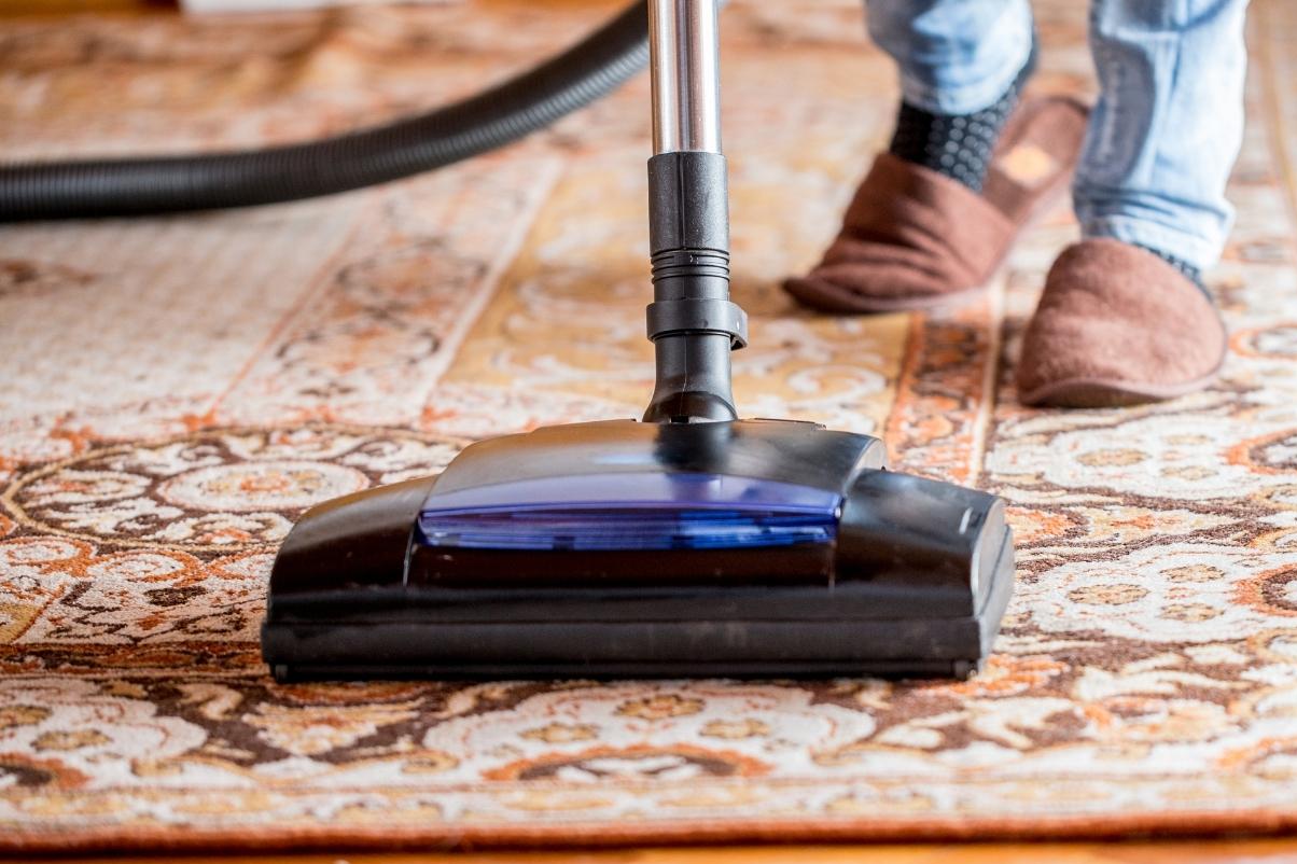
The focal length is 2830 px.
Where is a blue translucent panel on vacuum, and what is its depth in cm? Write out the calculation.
Position in the image: (632, 514)
Edge pixels: (422, 517), (839, 511)
Size in pixels = sqrt((839 - 422)**2 + (517 - 511)**2) = 417 px
True size ~ 16.5 cm
Depth = focal length * true size / size in pixels = 2830 * 16.5 / 417 = 112.0 cm
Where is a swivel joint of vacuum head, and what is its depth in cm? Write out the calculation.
Position in the image: (691, 288)
Edge pixels: (687, 152), (694, 420)
Size in pixels = sqrt((694 - 687)**2 + (420 - 152)**2) = 268 px
True size ~ 11.9 cm
Depth = focal length * true size / size in pixels = 2830 * 11.9 / 268 = 125.7 cm
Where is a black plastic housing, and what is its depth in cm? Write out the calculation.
Position in the image: (652, 601)
Edge pixels: (270, 588), (1007, 556)
Size in pixels = sqrt((1007 - 270)**2 + (588 - 556)**2) = 738 px
True size ~ 29.4 cm
Depth = focal length * true size / size in pixels = 2830 * 29.4 / 738 = 112.7 cm
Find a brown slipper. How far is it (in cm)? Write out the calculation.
Position in the image: (944, 220)
Edge pixels: (805, 304), (1086, 123)
Size in pixels = sqrt((1086 - 805)**2 + (304 - 123)**2) = 334 px
True size ~ 19.4 cm
Depth = focal length * true size / size in pixels = 2830 * 19.4 / 334 = 164.4 cm
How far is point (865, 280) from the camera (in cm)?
162.9
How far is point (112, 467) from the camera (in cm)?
143.2
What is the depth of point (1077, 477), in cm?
136.4
